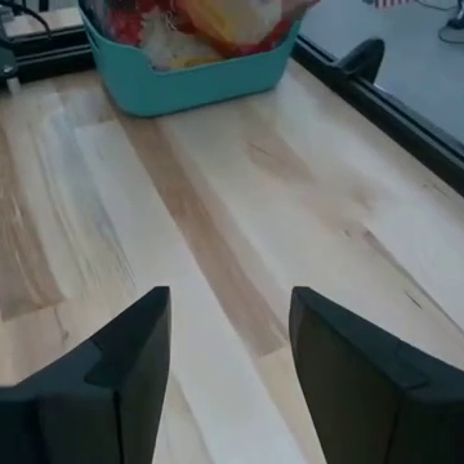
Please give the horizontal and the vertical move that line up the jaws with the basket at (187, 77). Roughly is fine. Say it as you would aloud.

left by two centimetres / up by six centimetres

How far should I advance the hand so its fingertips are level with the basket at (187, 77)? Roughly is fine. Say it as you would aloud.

thirty-one centimetres

